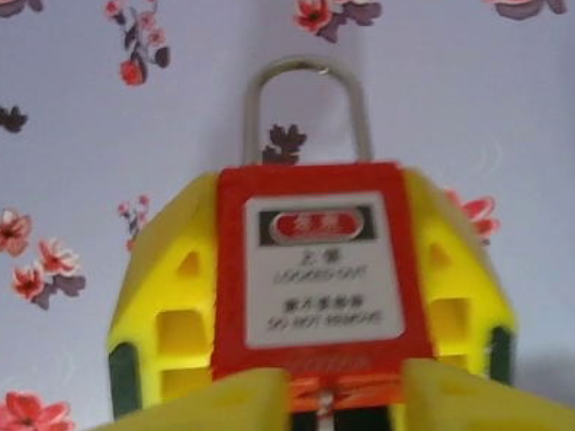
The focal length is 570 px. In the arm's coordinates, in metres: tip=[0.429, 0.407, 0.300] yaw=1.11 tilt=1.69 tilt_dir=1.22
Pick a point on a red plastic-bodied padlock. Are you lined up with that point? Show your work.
Red plastic-bodied padlock: at (317, 295)
Going straight down, the gripper lands at: (342, 387)
Gap right in the picture ≈ 0.012 m (as if seen from straight overhead; perspective puts the point's pixel left of the landing spot)
Gap up in the picture ≈ -0.009 m (as if seen from straight overhead; perspective puts the point's pixel above the landing spot)
Picture right, in the arm's axes = (cos(yaw), sin(yaw)) = (cos(1.11), sin(1.11)) = (0.445, 0.896)
Picture up, in the arm's axes = (-sin(yaw), cos(yaw)) = (-0.896, 0.445)
Move = gap right · picture right + gap up · picture up = 0.012 · (0.445, 0.896) + (-0.009) · (-0.896, 0.445) = (0.013, 0.007) m
Goal = tip + move = (0.429, 0.407) + (0.013, 0.007) = (0.442, 0.414) m
Length of the move = √(0.013² + 0.007²) = 0.015 m
Lined up (within 0.02 m)? 0.015 < 0.02, so yes
